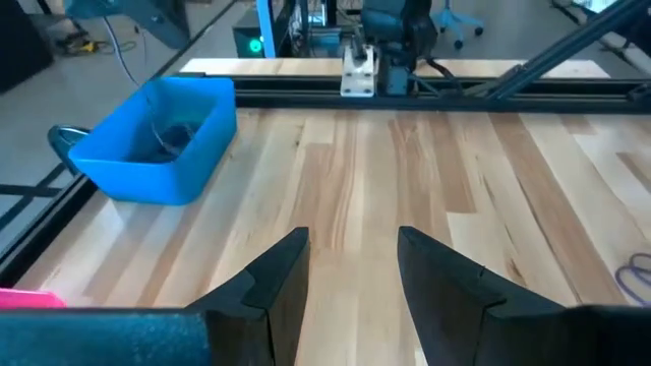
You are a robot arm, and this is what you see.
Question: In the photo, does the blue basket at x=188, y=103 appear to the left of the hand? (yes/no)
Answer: yes

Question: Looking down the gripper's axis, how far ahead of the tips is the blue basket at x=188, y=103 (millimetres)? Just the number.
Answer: 394

